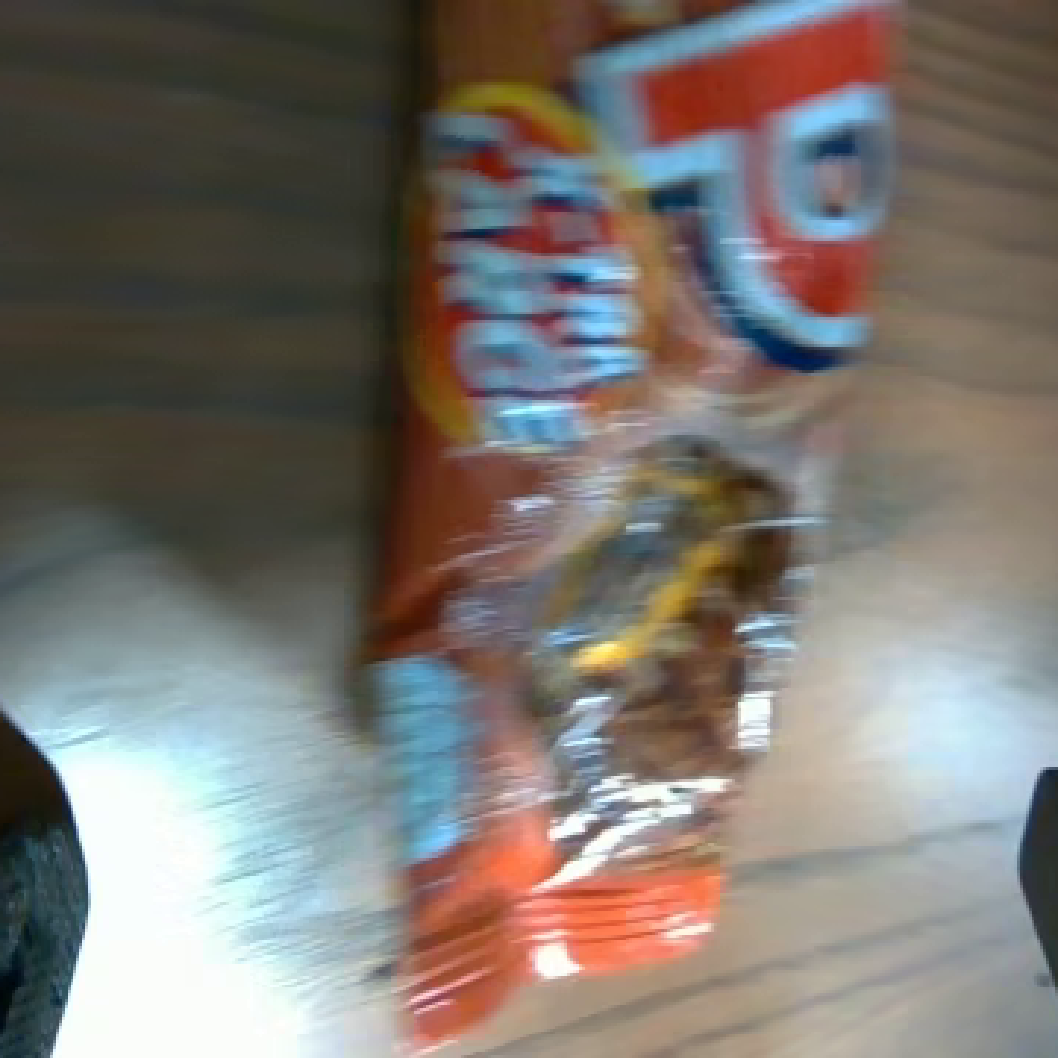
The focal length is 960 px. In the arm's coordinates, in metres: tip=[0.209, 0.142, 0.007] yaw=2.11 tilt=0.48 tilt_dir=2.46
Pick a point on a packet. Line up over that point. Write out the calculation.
Packet: at (606, 530)
Spot straight below the gripper: (494, 839)
Offset right in the picture ≈ 0.011 m
Offset up in the picture ≈ 0.033 m
Picture right, in the arm's axes = (cos(yaw), sin(yaw)) = (cos(2.11), sin(2.11)) = (-0.513, 0.858)
Picture up, in the arm's axes = (-sin(yaw), cos(yaw)) = (-0.858, -0.513)
Move = offset right × picture right + offset up × picture up = 0.011 × (-0.513, 0.858) + 0.033 × (-0.858, -0.513) = (-0.034, -0.007) m
Target = tip + move = (0.209, 0.142) + (-0.034, -0.007) = (0.175, 0.135) m
Distance to move = √((-0.034)² + (-0.007)²) = 0.035 m
Lined up to begin with (within 0.02 m)? 0.035 ≥ 0.02, so no
